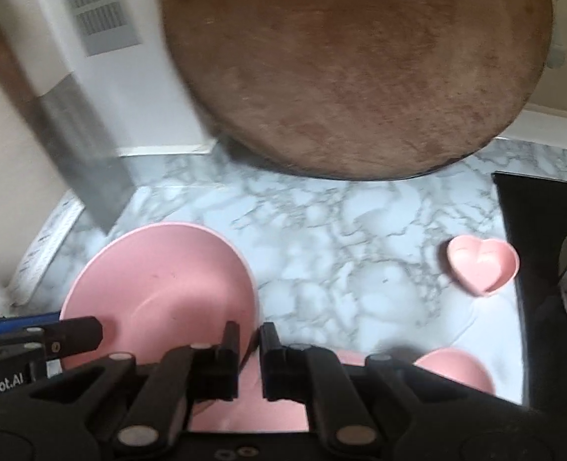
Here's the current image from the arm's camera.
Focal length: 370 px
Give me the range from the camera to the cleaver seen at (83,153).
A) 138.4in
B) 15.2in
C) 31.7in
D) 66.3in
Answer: B)
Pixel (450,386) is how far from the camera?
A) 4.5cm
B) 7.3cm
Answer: B)
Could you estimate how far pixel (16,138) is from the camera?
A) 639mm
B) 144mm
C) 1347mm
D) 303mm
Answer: D)
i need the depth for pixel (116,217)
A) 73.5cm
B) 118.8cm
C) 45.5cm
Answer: C)
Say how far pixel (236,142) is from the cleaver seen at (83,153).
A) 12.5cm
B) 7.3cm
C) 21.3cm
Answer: C)
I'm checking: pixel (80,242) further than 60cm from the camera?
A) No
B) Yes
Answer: A)
